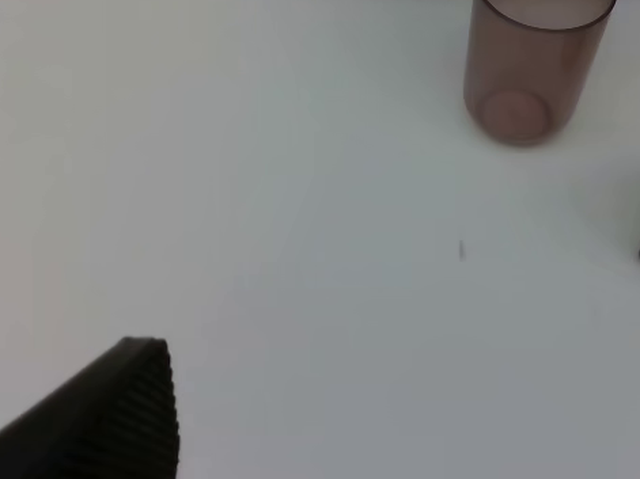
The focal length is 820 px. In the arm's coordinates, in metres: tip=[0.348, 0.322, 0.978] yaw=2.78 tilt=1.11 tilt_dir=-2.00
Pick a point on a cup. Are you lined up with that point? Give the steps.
Cup: pixel (536, 42)
Where the gripper would land, going straight down: below the picture
Offset right in the picture ≈ 0.073 m
Offset up in the picture ≈ 0.232 m
Picture right, in the arm's axes = (cos(yaw), sin(yaw)) = (cos(2.78), sin(2.78)) = (-0.935, 0.354)
Picture up, in the arm's axes = (-sin(yaw), cos(yaw)) = (-0.354, -0.935)
Move = offset right · picture right + offset up · picture up = 0.073 · (-0.935, 0.354) + 0.232 · (-0.354, -0.935) = (-0.150, -0.191) m
Target = tip + move = (0.348, 0.322) + (-0.150, -0.191) = (0.198, 0.131) m
Length of the move = √((-0.150)² + (-0.191)²) = 0.243 m
Lined up (within 0.02 m)? 0.243 ≥ 0.02, so no
